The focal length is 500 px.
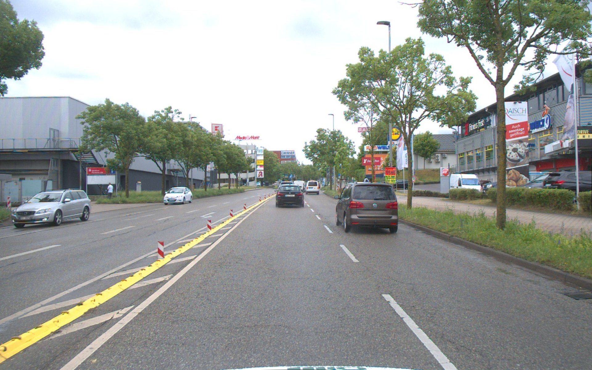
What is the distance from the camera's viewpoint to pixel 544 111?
2089 inches

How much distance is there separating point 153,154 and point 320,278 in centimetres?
4506

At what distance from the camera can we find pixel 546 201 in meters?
22.7

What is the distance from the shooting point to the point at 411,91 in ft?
72.0

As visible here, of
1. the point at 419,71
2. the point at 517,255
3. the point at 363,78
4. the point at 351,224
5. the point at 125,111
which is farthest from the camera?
the point at 125,111

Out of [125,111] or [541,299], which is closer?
[541,299]

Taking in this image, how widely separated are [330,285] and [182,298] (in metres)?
2.28

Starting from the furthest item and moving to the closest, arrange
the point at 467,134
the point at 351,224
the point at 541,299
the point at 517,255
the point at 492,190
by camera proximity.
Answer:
1. the point at 467,134
2. the point at 492,190
3. the point at 351,224
4. the point at 517,255
5. the point at 541,299

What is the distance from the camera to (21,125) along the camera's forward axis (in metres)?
57.4

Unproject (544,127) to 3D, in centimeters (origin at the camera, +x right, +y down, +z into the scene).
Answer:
(2610, -555, 5325)

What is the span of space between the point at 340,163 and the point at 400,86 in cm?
4075

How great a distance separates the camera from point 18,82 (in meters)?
24.6

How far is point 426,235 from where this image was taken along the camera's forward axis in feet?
51.2

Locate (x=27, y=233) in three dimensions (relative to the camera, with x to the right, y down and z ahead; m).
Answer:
(-10.11, 1.83, 18.39)

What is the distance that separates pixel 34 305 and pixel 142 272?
2063 millimetres

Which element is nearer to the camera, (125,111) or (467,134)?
(125,111)

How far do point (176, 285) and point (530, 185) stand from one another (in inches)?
942

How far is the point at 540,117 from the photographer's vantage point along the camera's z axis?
54.7 meters

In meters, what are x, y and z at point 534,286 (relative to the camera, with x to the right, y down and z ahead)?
(3.73, 1.59, 7.96)

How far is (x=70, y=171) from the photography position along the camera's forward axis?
57722 millimetres

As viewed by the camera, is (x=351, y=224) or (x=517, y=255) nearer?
(x=517, y=255)

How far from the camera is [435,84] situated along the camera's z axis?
2138 cm

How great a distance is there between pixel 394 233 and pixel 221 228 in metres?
6.12
